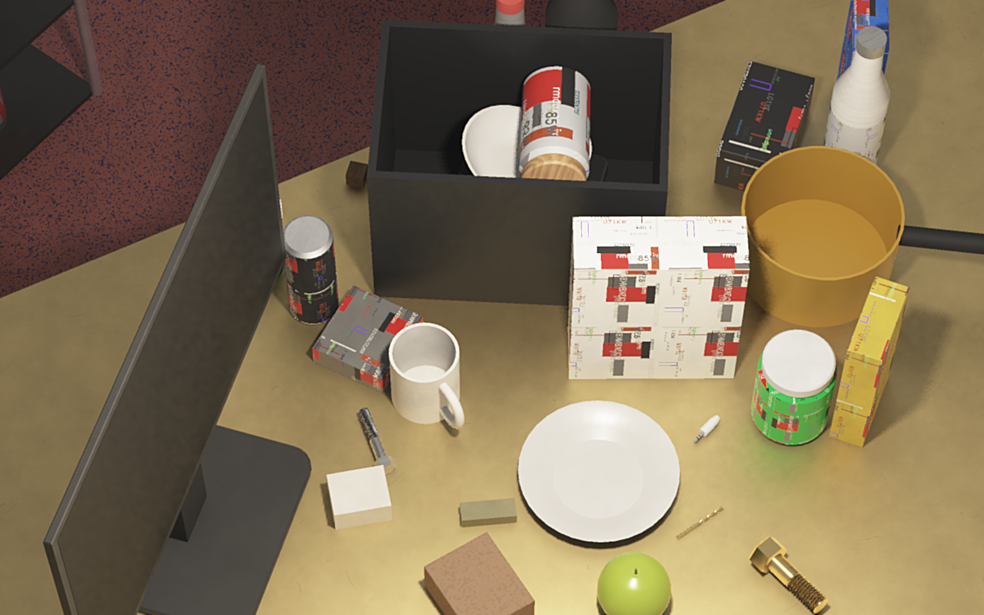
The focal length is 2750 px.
Quick one: depth of the block seen at (357,174)? Give it in feet. A rough figure will do. Answer in JSON.
Answer:
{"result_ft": 10}
the depth at the point at (162,492)? Give it in feet. A rough figure will do. Answer in JSON.
Answer:
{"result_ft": 8}
Depth estimate for the plate seen at (599,471), please. Give it in feet. A rough figure will do. Answer in JSON.
Answer:
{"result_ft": 9}
Which lies at the greater depth: the point at (315,9) or the can seen at (310,270)? Answer in JSON.
Answer:
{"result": "point at (315,9)"}
distance camera the point at (897,260)
Give it in feet. A rough figure will do. Answer in JSON.
Answer:
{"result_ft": 10}
Range to the mug seen at (426,375)? Give it in feet. A rough figure will do. Answer in JSON.
Answer:
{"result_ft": 9}
Determine whether the point at (244,257) is positioned at a distance of less than 6ft from the camera. Answer in JSON.
Answer:
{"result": false}
